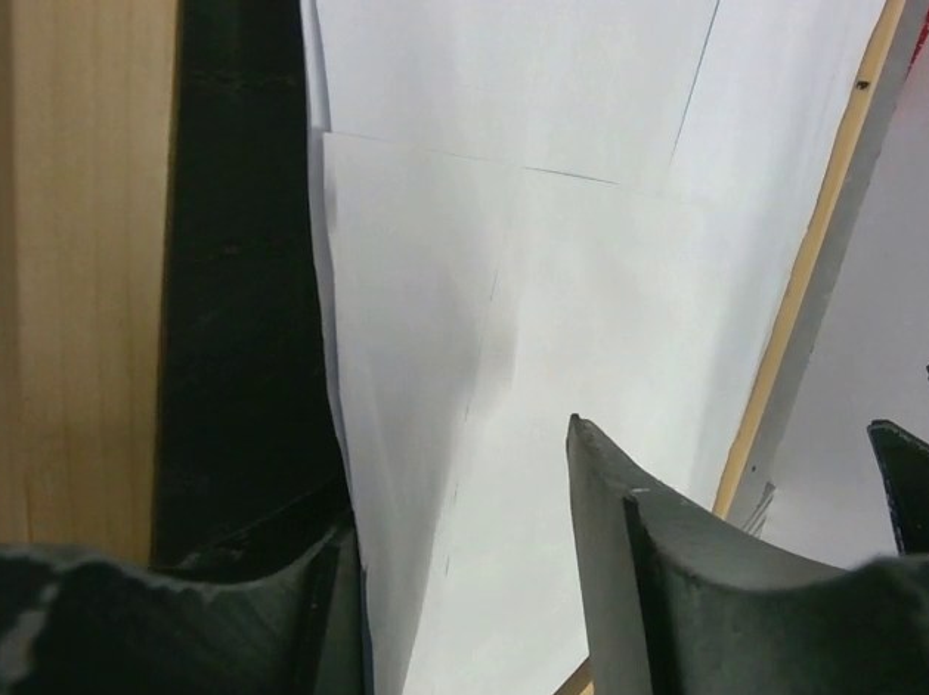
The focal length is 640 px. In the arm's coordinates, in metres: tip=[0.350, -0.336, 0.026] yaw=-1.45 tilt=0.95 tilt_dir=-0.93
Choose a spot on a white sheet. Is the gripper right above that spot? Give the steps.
White sheet: pixel (553, 295)
Going straight down, the gripper lands at: (447, 415)
Gap right in the image ≈ 0.043 m
Gap up in the image ≈ 0.019 m
Image right, in the arm's axes = (cos(yaw), sin(yaw)) = (cos(-1.45), sin(-1.45)) = (0.121, -0.993)
Image up, in the arm's axes = (-sin(yaw), cos(yaw)) = (0.993, 0.121)
Move = gap right × image right + gap up × image up = 0.043 × (0.121, -0.993) + 0.019 × (0.993, 0.121) = (0.024, -0.040) m
Goal = tip + move = (0.350, -0.336) + (0.024, -0.040) = (0.374, -0.376) m
Length of the move = √(0.024² + (-0.040)²) = 0.047 m
Lined up (within 0.02 m)? 0.047 ≥ 0.02, so no
